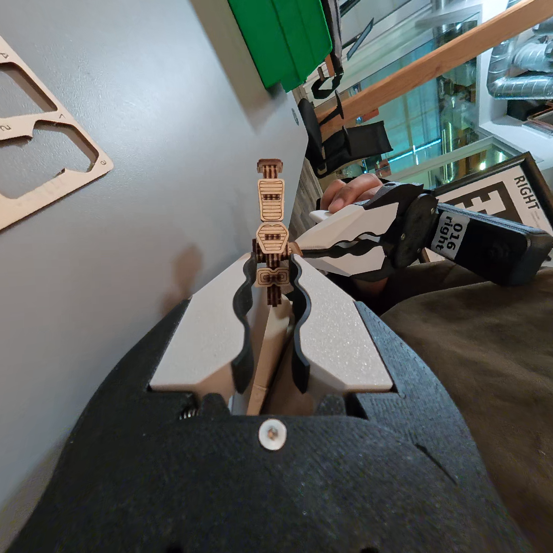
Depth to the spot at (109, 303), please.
0.09 m
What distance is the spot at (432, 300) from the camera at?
0.32 m
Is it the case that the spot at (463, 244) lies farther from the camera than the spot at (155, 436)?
yes
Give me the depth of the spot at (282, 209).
0.13 m
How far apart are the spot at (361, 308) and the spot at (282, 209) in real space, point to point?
0.07 m
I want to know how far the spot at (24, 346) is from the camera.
0.07 m
